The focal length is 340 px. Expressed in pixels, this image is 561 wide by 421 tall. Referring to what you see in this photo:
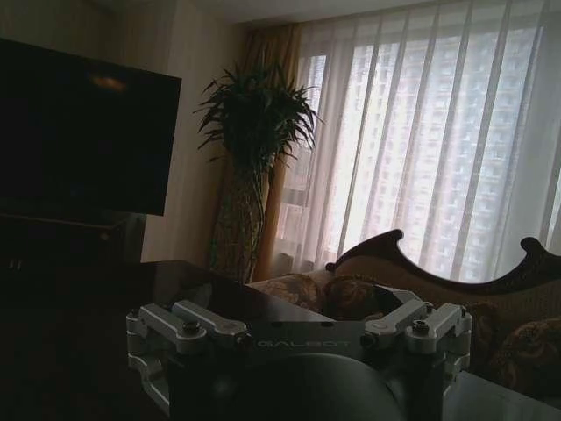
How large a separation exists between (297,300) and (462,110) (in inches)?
61.55

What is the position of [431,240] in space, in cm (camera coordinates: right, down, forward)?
(97.0, 17.4, 213.2)

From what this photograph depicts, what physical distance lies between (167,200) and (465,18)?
7.588 ft

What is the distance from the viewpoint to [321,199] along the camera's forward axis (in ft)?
8.516

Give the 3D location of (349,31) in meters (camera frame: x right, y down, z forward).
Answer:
(0.533, -1.340, 2.495)

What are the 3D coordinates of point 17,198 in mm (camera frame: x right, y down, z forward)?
(-1632, -90, 2120)

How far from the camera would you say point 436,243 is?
211.6cm

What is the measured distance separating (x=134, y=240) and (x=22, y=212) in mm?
700

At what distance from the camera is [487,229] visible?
1.966 meters

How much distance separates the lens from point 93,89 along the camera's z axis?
2129 millimetres

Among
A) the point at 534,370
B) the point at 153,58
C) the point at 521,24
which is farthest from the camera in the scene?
the point at 153,58

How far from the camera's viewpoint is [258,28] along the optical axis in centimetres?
275.0

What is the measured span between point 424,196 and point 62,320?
212.6 cm

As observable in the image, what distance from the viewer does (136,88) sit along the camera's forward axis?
2.168m

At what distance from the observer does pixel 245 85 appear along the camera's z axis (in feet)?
6.393

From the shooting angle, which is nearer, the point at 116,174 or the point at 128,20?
the point at 116,174

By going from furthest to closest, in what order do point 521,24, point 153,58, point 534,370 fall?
point 153,58 > point 521,24 > point 534,370

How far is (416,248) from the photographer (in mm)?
2181

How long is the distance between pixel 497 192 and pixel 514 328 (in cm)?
95.8

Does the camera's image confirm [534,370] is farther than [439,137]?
No

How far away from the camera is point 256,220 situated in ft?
7.268

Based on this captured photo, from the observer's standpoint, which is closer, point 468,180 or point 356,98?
point 468,180

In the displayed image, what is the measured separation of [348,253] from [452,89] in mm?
1239
